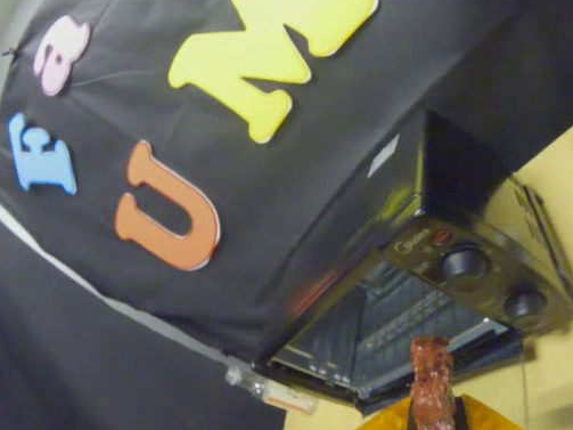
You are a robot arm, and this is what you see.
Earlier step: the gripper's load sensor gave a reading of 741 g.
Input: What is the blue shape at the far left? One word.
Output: Letter
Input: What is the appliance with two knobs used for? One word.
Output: Cooking
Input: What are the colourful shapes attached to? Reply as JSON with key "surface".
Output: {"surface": "black cloth"}
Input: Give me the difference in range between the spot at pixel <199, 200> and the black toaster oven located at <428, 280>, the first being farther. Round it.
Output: Approximately 55 centimeters.
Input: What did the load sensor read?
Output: The load sensor read 741 g.
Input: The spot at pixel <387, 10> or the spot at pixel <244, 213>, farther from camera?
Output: It's the spot at pixel <244, 213>.
